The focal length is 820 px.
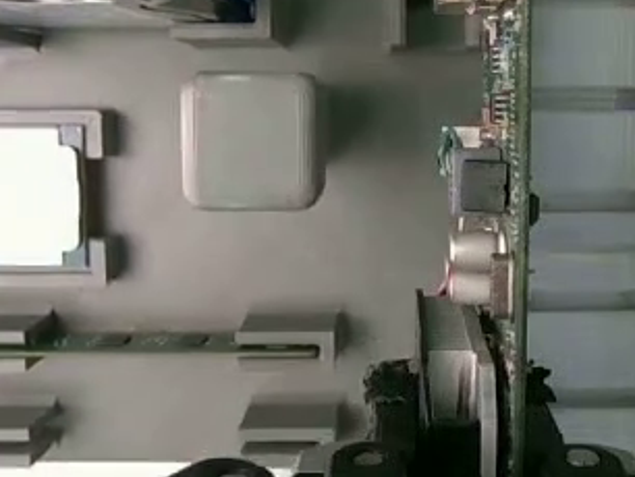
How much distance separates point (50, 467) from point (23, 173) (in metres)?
0.122

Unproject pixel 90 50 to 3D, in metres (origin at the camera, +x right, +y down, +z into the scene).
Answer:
(-0.085, -0.071, 0.312)

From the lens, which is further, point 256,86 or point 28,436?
point 28,436

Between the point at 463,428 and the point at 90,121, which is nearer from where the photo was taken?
the point at 463,428

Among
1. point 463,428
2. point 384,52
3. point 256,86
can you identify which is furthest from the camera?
point 384,52

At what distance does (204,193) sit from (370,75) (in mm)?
146

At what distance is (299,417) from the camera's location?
1.040ft

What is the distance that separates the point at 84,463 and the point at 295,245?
0.123 metres

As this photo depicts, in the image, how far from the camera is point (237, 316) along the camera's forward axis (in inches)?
12.76

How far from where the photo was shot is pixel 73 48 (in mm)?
313

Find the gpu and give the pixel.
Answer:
(511,154)

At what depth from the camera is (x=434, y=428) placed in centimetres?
12.5

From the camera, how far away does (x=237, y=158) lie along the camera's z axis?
0.564 feet

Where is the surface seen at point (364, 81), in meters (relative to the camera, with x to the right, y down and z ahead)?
(0.018, -0.059, 0.304)

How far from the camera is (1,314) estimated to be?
327 millimetres

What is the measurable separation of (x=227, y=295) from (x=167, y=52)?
0.095 m

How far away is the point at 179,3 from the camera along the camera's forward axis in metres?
0.219

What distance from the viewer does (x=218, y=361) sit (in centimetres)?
32.6
